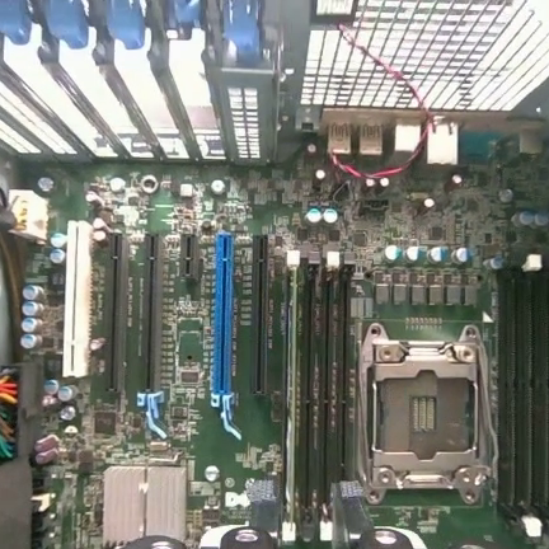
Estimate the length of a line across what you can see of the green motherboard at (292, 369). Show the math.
True size: about 26.8 cm
Endpoints: (58, 383), (522, 356)
Apparent size = sqrt((522 - 58)^2 + (383 - 356)^2) = 465 px
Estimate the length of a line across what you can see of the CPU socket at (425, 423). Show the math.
True size: about 8.4 cm
Endpoints: (425, 341), (425, 488)
Apparent size = 488 - 341 = 147 px
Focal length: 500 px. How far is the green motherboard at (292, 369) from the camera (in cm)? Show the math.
Depth = focal length * true size / apparent size = 500 * 26.8 / 465 = 28.8 cm
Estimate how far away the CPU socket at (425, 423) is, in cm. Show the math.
Depth = focal length * true size / apparent size = 500 * 8.4 / 147 = 28.6 cm
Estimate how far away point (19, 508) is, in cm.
24.6
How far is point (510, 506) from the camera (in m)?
0.284
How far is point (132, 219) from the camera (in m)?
0.291
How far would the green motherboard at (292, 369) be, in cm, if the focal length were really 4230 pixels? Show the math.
Depth = focal length * true size / apparent size = 4230 * 26.8 / 465 = 243.8 cm
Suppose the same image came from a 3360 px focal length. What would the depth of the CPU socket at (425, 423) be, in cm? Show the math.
Depth = focal length * true size / apparent size = 3360 * 8.4 / 147 = 192.0 cm
